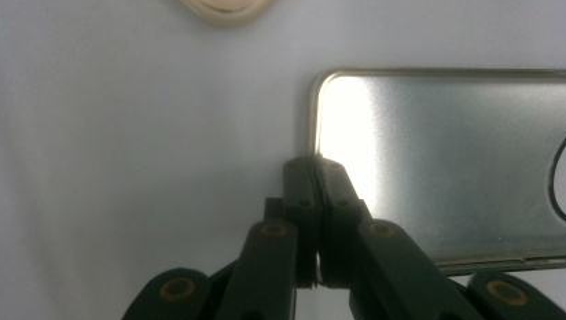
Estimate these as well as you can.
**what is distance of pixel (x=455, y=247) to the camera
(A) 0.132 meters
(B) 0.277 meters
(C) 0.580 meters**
(A)

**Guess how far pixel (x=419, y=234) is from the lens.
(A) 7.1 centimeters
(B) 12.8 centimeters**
(B)

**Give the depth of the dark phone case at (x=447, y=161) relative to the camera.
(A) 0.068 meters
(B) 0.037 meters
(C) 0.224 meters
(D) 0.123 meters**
(D)

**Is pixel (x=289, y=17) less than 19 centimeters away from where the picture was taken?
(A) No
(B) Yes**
(B)

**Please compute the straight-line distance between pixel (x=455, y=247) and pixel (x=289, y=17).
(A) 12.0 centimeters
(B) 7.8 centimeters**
(A)

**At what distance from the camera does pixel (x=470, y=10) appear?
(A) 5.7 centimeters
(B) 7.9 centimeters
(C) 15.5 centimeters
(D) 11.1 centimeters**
(D)

